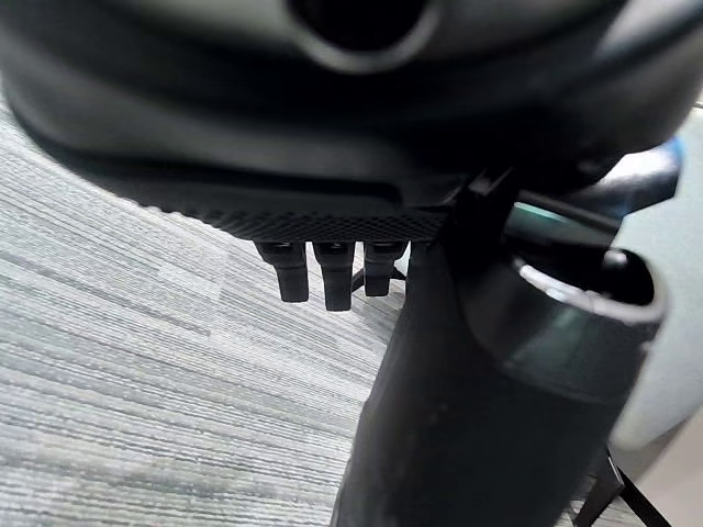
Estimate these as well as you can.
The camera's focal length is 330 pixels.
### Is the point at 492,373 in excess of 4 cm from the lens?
Yep

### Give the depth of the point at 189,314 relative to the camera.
The point at 189,314 appears at a camera distance of 40.2 cm.

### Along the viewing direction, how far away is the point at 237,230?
In this image, the depth of the point at 237,230 is roughly 8.3 cm.

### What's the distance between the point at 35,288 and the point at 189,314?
Straight-line distance, the point at 35,288 to the point at 189,314: 14.1 cm.

